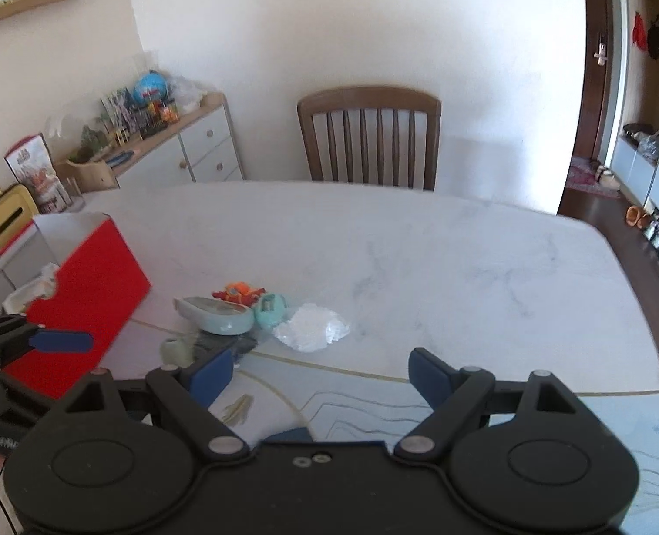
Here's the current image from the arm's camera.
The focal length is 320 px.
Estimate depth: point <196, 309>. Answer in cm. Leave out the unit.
27.3
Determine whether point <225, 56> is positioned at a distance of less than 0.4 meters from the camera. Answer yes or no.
No.
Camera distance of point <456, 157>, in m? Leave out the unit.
1.046
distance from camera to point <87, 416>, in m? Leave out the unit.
0.053
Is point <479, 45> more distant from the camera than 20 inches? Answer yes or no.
Yes.
